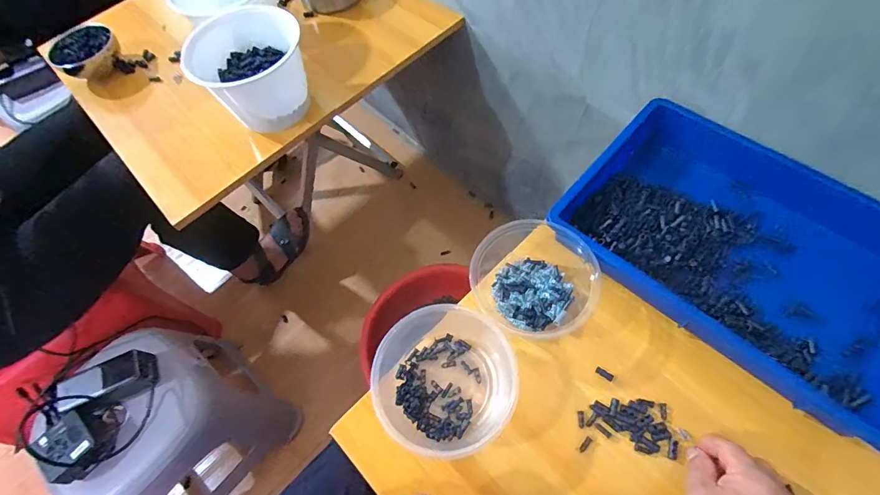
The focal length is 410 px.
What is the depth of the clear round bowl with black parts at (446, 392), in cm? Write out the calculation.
Opposite edges: (443, 303), (443, 459)
True span: about 16.4 cm
Span in the image = 459 - 303 = 156 px
Depth = focal length * true span / span in the image = 410 * 16.4 / 156 = 43.1 cm
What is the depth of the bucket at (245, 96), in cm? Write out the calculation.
Opposite edges: (180, 67), (304, 67)
True span: about 19.6 cm
Span in the image = 304 - 180 = 124 px
Depth = focal length * true span / span in the image = 410 * 19.6 / 124 = 64.8 cm
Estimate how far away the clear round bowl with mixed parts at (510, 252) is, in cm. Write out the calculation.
Opposite edges: (468, 278), (601, 278)
True span: about 15.1 cm
Span in the image = 601 - 468 = 133 px
Depth = focal length * true span / span in the image = 410 * 15.1 / 133 = 46.5 cm
